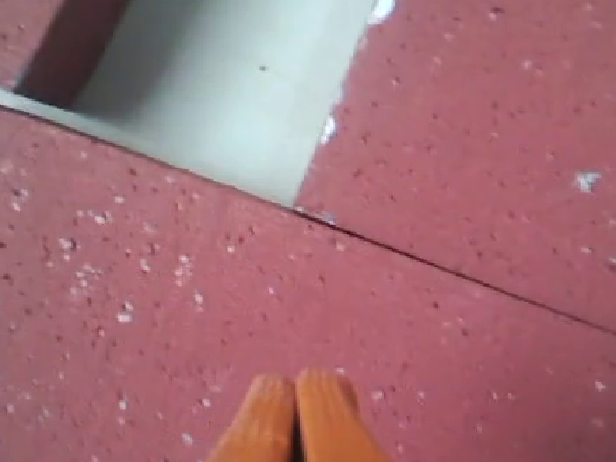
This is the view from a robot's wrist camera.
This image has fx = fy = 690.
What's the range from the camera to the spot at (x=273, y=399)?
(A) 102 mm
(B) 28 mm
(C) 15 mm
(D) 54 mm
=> (A) 102 mm
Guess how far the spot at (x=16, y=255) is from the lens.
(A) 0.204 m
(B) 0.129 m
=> (A) 0.204 m
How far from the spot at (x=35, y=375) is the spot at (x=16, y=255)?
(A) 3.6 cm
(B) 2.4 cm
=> (A) 3.6 cm
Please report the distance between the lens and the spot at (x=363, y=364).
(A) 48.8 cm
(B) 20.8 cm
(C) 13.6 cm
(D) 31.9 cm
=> (B) 20.8 cm
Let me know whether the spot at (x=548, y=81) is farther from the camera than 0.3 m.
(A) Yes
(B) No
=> (B) No
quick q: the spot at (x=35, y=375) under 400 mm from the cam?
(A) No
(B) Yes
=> (B) Yes
